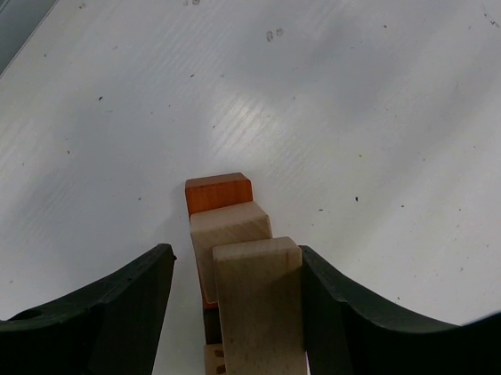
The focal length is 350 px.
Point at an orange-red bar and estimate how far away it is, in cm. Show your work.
Pixel: (217, 191)
Edges: (186, 198), (250, 182)
Size in pixels = √((250 - 186)² + (198 - 182)²) = 66 px
Real size ≈ 2.9 cm
Distance from the camera = focal length · real size / size in pixels = 350 · 2.9 / 66 = 15.4 cm
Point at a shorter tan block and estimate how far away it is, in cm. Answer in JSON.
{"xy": [228, 227], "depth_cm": 13.1}
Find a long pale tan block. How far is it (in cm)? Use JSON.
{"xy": [256, 326], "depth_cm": 12.3}
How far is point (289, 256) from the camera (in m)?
0.120
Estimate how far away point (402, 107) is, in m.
0.188
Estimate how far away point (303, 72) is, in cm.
17.7
